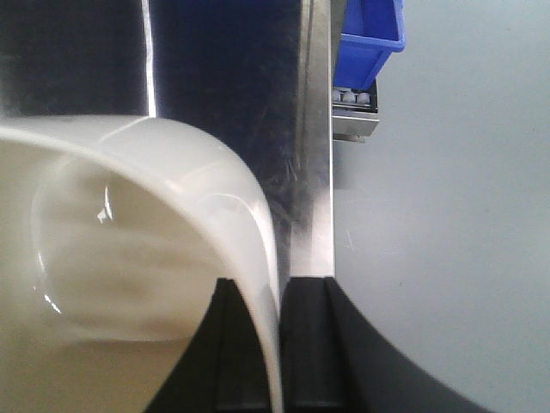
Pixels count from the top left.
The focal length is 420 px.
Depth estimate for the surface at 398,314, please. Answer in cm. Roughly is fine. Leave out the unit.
104
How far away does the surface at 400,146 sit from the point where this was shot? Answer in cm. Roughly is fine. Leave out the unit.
123
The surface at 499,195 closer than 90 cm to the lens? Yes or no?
no
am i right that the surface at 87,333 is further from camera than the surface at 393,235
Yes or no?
no
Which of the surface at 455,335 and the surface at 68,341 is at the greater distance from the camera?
surface at 455,335
